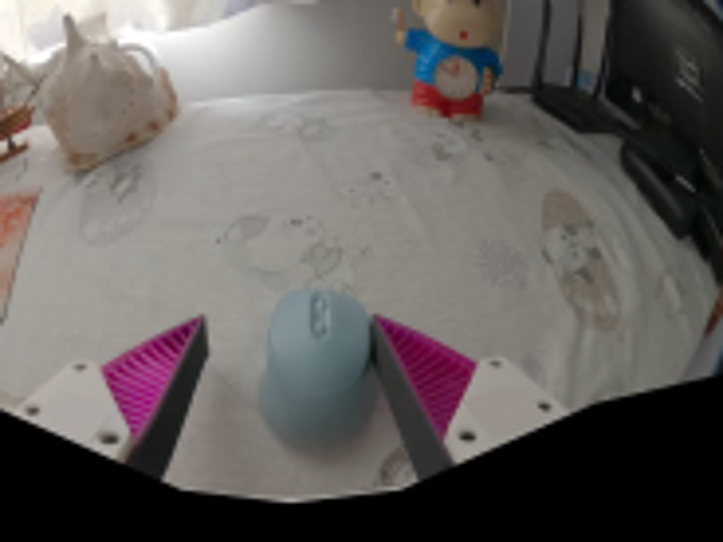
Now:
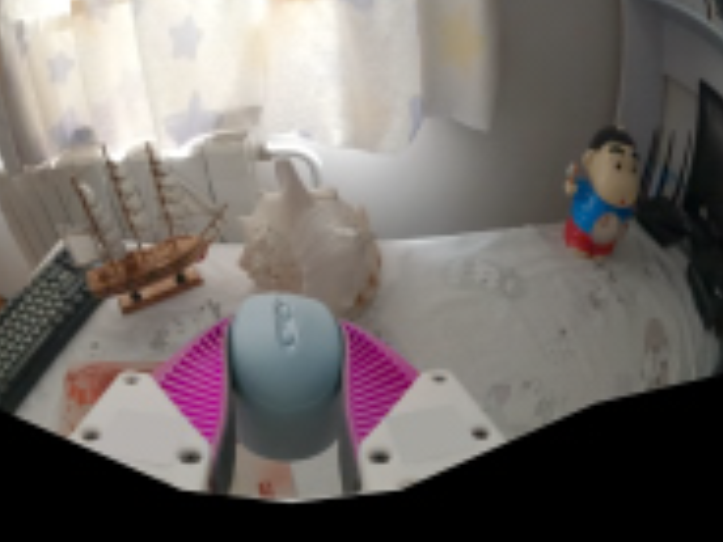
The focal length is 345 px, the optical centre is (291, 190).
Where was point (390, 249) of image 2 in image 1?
[193, 107]
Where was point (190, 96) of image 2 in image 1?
[52, 9]
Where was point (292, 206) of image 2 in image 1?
[70, 51]
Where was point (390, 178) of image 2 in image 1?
[233, 67]
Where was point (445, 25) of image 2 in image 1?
out of view
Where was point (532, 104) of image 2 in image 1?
out of view
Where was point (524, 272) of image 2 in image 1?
[336, 122]
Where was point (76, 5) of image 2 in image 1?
out of view
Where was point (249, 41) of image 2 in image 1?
out of view
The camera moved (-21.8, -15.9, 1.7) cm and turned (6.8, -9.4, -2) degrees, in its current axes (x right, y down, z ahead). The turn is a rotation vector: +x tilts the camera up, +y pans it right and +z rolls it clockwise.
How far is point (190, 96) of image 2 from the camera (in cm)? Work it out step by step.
Match in image 1: (52, 9)
Lens distortion: too large to triangulate
Estimated depth ≈ 62.0 cm
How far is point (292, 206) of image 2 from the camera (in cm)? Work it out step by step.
Match in image 1: (70, 51)
Lens distortion: too large to triangulate
Estimated depth ≈ 38.8 cm
